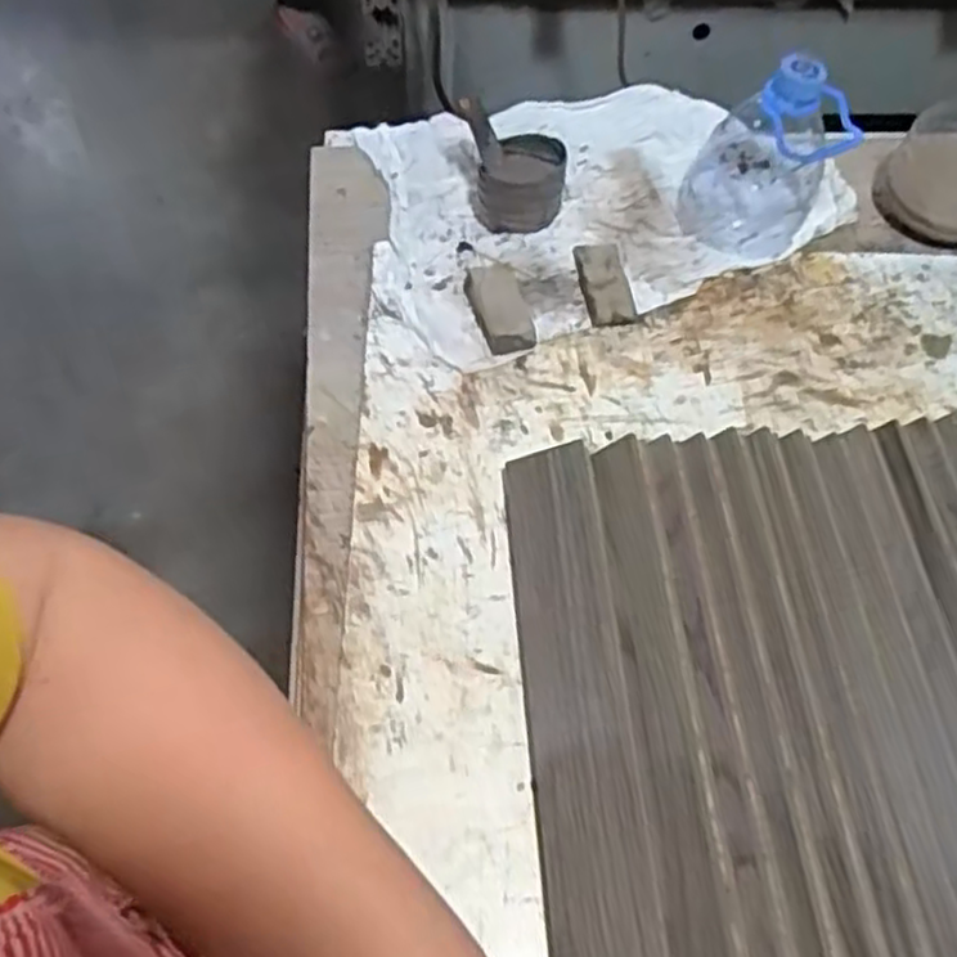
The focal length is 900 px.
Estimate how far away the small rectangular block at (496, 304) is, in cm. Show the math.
Edges: (483, 266), (518, 352)
Physical size ≈ 6.4 cm
Apparent size = √((518 − 483)² + (352 − 266)²) = 93 px
Depth = focal length × physical size ÷ apparent size = 900 × 6.4 ÷ 93 = 61.9 cm
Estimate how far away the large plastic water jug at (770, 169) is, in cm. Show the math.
Edges: (826, 68), (706, 245)
Physical size ≈ 15.4 cm
Apparent size = √((826 − 706)² + (245 − 68)²) = 214 px
Depth = focal length × physical size ÷ apparent size = 900 × 15.4 ÷ 214 = 64.8 cm
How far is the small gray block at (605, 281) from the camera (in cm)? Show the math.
Edges: (593, 244), (615, 326)
Physical size ≈ 6.1 cm
Apparent size = √((615 − 593)² + (326 − 244)²) = 85 px
Depth = focal length × physical size ÷ apparent size = 900 × 6.1 ÷ 85 = 64.6 cm
